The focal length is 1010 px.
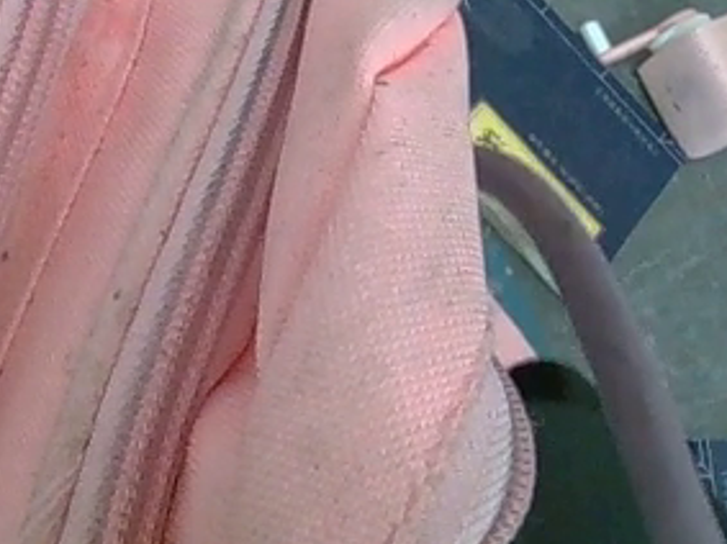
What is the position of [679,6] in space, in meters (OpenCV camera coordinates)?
(0.193, -0.163, 0.637)

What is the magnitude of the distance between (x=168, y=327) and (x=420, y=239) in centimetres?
2.9

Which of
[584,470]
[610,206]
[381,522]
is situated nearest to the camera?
[381,522]

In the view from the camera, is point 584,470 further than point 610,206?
No

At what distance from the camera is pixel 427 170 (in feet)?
0.28

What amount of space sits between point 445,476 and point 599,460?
89mm

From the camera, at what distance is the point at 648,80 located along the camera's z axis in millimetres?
592

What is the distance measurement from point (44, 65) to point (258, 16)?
0.02 metres

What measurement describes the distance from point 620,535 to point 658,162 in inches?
17.99

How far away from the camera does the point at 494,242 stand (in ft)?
1.67

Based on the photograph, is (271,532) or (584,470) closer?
(271,532)

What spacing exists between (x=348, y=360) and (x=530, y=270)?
1.486 ft

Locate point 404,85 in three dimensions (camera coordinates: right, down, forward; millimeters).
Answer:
(3, -16, 89)

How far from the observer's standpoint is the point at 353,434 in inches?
2.92

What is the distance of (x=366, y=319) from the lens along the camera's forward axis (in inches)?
3.06

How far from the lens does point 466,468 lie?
2.94 inches

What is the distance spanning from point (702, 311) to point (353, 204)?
521 mm

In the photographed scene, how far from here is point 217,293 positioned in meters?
0.10

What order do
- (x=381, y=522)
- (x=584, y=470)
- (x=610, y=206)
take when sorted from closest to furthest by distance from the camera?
(x=381, y=522), (x=584, y=470), (x=610, y=206)

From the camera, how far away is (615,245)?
0.54m

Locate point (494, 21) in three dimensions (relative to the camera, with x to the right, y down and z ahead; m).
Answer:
(0.070, -0.135, 0.555)

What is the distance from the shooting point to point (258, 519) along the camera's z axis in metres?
0.08
